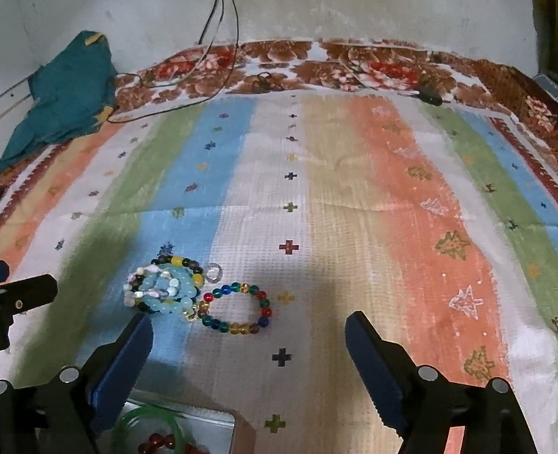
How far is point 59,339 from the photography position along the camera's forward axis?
212 millimetres

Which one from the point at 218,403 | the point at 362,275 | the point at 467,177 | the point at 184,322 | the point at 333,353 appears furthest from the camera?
the point at 467,177

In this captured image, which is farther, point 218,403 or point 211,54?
point 211,54

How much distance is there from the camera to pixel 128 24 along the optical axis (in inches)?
28.07

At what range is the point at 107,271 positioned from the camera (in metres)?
0.283

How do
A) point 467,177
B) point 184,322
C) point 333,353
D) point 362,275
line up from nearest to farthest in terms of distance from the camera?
point 333,353
point 184,322
point 362,275
point 467,177

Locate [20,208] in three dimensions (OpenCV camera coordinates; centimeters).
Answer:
(-54.1, -5.2, 40.4)

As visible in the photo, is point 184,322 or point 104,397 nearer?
point 104,397

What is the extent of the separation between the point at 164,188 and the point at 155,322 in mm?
214

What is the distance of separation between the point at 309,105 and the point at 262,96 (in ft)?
0.413

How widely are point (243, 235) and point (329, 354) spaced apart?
0.156 meters

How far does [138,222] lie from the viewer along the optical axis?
339 millimetres

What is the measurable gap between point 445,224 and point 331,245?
151mm

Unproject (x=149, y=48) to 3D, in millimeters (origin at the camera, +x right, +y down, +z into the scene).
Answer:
(-448, -663, 790)

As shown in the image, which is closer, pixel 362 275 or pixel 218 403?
pixel 218 403

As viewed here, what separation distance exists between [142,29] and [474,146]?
1059 millimetres

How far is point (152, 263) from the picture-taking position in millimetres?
287

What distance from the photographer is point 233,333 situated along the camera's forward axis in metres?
0.227

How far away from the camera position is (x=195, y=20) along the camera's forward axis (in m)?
0.728

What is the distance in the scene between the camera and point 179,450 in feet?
0.476

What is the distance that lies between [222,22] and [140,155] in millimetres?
615

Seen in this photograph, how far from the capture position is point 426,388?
6.4 cm

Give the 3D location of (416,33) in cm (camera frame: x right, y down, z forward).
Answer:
(47.3, -65.0, 68.9)
